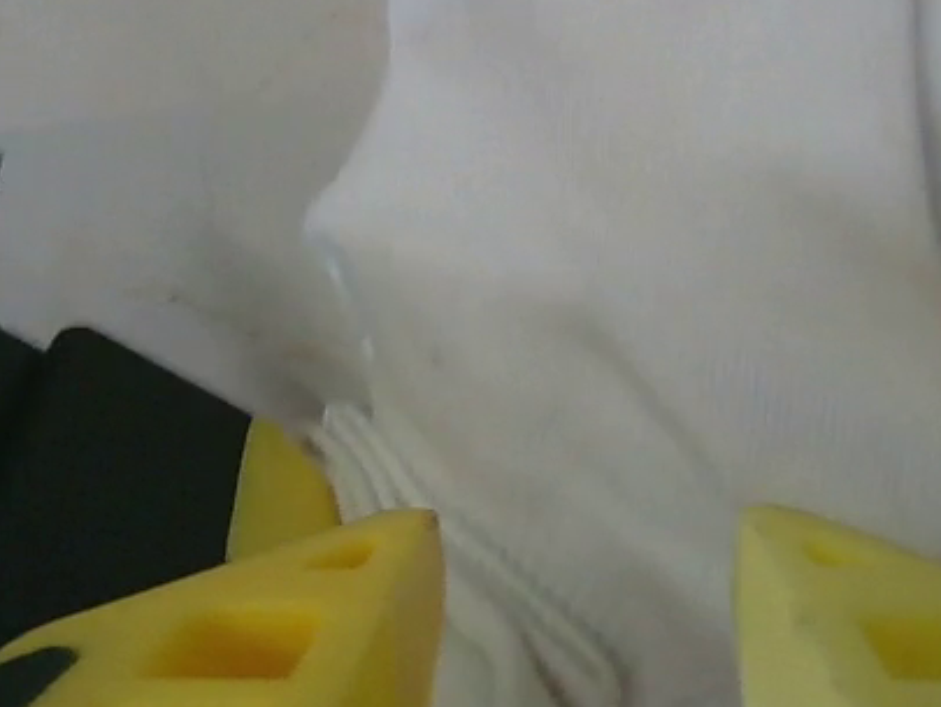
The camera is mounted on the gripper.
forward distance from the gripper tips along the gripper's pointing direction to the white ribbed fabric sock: 3.4 centimetres
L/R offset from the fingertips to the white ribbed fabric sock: 1.0 centimetres to the right
